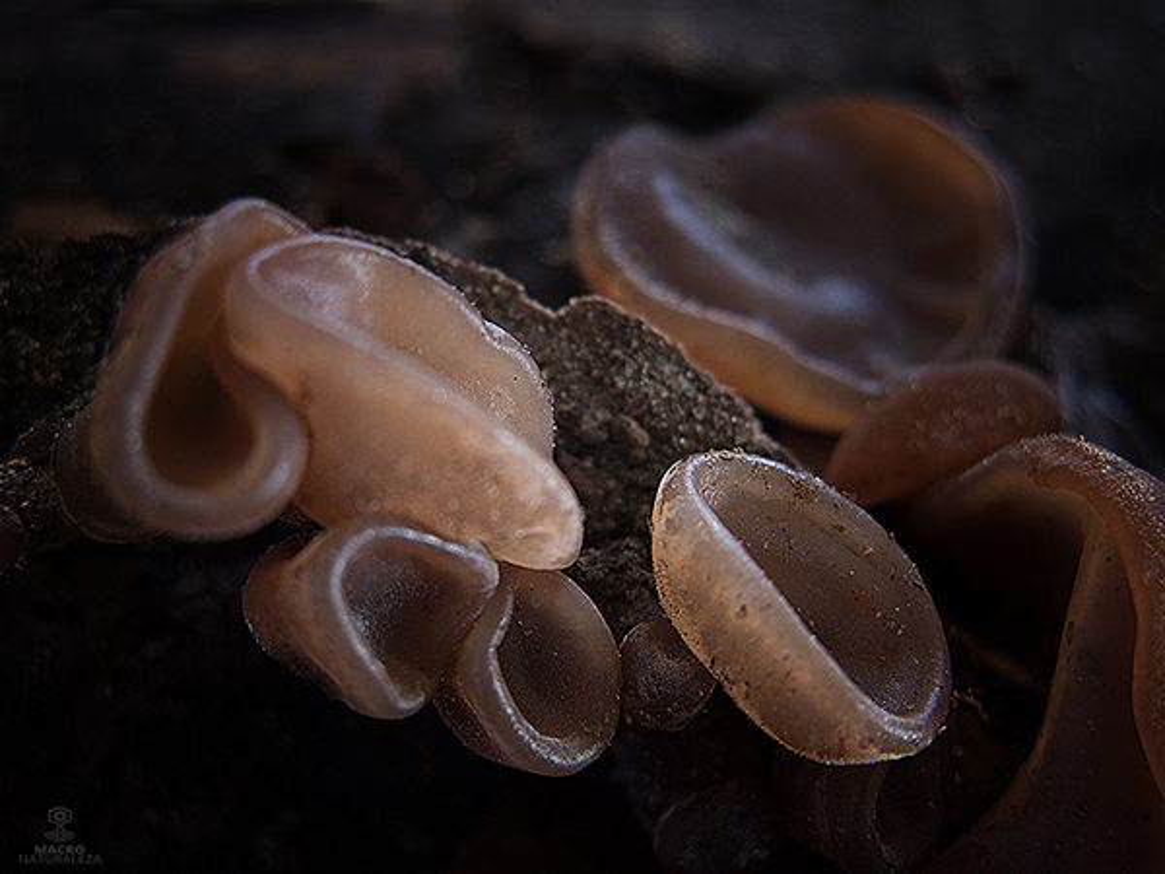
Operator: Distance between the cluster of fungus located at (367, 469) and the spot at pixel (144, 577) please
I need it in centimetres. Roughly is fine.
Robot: 3 cm.
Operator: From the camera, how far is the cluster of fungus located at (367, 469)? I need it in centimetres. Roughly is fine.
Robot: 7 cm.
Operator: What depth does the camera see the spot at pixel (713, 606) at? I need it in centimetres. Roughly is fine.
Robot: 7 cm.
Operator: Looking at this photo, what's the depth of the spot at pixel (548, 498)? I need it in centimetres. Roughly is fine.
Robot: 7 cm.
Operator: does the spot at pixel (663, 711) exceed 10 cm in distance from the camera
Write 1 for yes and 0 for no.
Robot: 0
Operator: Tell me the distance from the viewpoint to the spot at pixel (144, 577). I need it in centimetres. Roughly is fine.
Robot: 8 cm.
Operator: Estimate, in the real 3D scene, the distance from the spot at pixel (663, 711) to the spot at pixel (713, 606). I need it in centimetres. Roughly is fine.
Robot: 1 cm.
